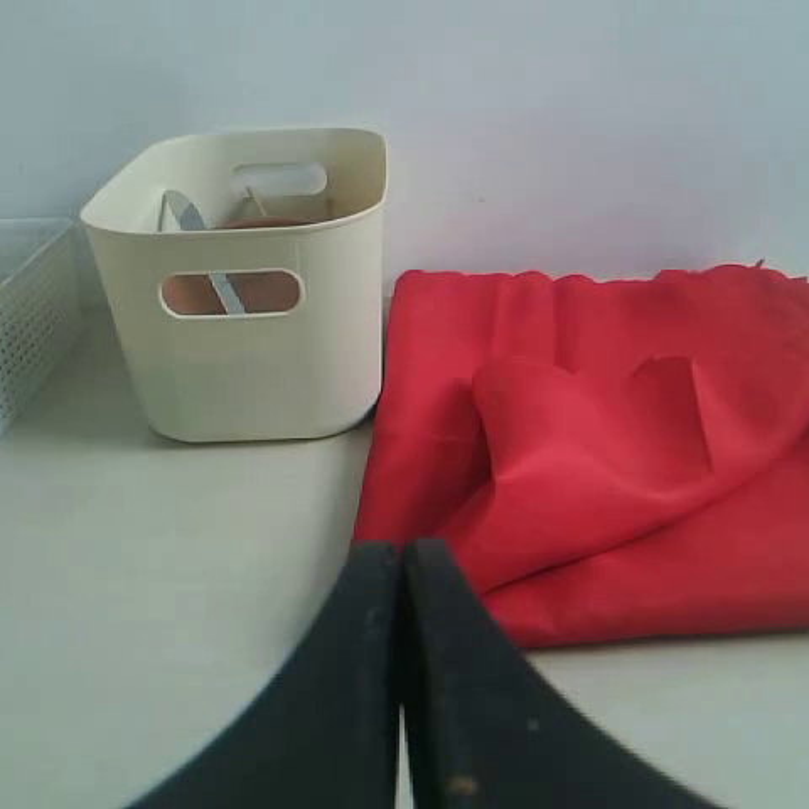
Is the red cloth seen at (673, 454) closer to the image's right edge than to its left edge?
Yes
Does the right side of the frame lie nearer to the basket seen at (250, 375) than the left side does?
No
